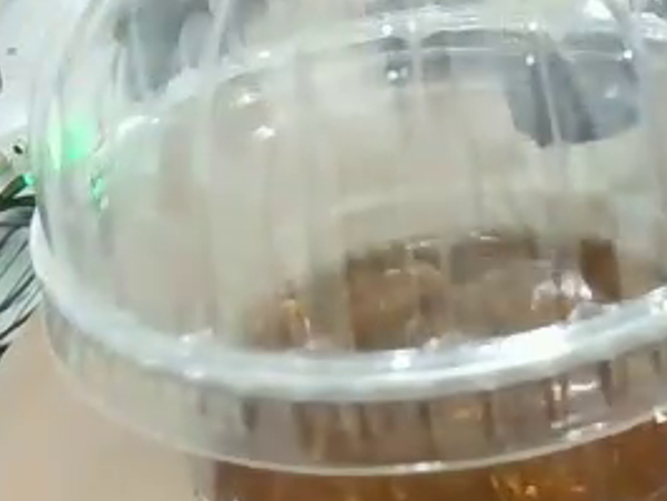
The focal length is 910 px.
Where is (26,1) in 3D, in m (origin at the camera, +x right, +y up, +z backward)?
(-0.291, 0.224, -0.799)

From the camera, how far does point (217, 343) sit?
0.084 metres

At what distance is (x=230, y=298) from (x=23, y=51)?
818 mm

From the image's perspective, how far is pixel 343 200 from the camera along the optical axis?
82mm

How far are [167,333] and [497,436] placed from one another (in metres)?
0.032

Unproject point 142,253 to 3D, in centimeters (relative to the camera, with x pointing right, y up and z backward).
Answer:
(-1.9, 0.0, -8.7)

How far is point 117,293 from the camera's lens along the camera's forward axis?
0.088m

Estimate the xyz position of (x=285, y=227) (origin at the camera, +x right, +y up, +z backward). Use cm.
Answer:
(-0.4, 0.2, -8.3)

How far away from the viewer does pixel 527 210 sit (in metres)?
0.080

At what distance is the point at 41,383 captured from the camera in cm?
42.2

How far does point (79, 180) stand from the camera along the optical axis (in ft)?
0.298

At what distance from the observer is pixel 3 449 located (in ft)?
1.277

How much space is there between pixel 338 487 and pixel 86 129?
0.143 feet

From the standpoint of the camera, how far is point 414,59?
82 millimetres

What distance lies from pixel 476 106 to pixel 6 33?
2.704ft

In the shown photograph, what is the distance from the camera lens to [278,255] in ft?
0.273

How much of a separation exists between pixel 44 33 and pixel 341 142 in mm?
812
